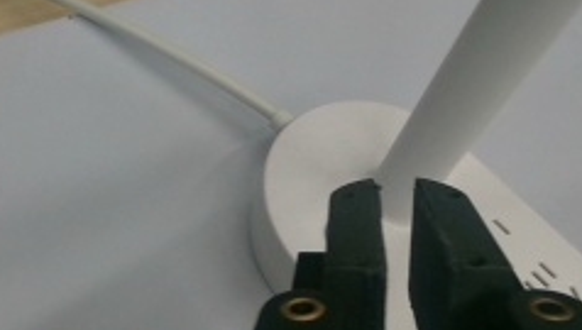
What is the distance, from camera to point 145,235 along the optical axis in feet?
0.661

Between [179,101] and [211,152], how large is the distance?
31mm

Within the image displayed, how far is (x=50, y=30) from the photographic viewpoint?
25.2cm

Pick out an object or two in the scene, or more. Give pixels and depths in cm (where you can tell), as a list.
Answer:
- lamp stem [492, 45]: 13.3 cm
- white cord [84, 8]

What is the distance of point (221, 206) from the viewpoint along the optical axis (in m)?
0.216

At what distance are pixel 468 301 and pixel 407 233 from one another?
117mm

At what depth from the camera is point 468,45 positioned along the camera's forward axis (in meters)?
0.139

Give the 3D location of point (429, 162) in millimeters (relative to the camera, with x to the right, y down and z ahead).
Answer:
(45, -1, 168)

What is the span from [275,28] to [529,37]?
183mm

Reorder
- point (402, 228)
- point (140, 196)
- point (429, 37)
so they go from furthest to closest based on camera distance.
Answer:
point (429, 37), point (140, 196), point (402, 228)

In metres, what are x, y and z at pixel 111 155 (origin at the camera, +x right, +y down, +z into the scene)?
(-0.071, -0.004, 0.219)

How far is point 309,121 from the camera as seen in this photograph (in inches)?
8.44

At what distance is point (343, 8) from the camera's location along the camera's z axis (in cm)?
31.9

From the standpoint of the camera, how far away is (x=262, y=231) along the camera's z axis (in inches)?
7.47

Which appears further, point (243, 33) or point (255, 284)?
point (243, 33)

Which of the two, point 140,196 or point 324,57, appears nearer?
point 140,196

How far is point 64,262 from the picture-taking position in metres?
0.189

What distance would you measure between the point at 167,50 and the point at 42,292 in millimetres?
118
